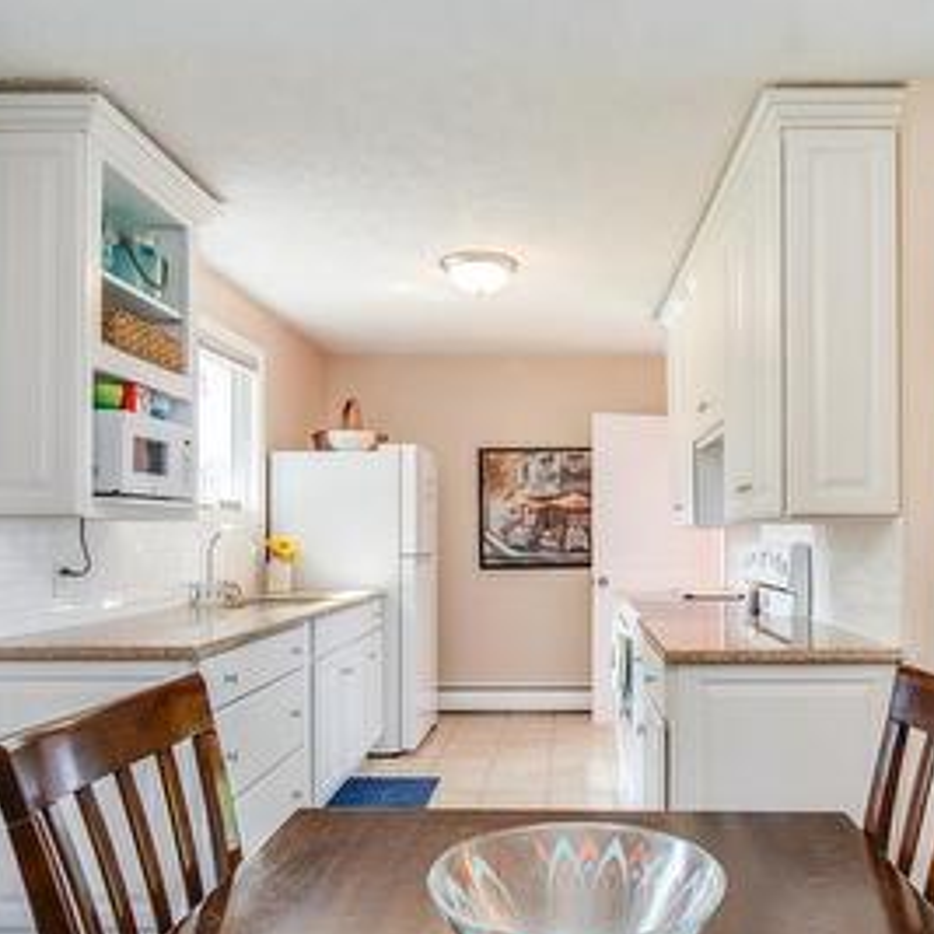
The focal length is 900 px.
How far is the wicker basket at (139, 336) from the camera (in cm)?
278.9
